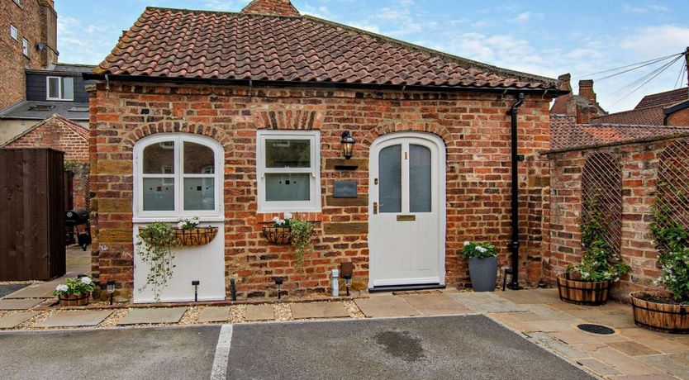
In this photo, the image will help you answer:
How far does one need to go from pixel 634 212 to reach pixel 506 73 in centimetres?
299

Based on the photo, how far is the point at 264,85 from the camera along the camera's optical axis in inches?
256

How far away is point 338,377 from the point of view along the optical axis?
3.97 m

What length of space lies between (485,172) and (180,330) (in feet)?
16.6

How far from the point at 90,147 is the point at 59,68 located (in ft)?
85.0

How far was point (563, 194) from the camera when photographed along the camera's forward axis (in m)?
7.04

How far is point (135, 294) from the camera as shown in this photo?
634cm

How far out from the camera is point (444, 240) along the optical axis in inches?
280

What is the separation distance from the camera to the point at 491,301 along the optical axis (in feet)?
20.9

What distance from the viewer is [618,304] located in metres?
6.18

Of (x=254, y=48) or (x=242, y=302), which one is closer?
(x=242, y=302)

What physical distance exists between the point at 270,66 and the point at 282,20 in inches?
117

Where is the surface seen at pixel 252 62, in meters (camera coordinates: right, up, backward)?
(-1.46, 2.03, -7.00)

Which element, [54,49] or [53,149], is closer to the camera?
[53,149]

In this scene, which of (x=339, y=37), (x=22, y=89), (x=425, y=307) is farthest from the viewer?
(x=22, y=89)

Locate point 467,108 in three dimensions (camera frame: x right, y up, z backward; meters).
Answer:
(1.98, 1.31, -7.10)

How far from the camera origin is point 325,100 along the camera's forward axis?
22.0ft

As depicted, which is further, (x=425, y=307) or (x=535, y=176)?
(x=535, y=176)

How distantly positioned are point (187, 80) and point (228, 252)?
99.5 inches

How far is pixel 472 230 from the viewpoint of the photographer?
282 inches

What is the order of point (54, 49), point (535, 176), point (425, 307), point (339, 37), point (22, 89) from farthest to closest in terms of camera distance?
point (54, 49), point (22, 89), point (339, 37), point (535, 176), point (425, 307)

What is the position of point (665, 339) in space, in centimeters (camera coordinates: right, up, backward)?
(349, -162, -480)

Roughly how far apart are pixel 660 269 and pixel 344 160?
4.46 meters
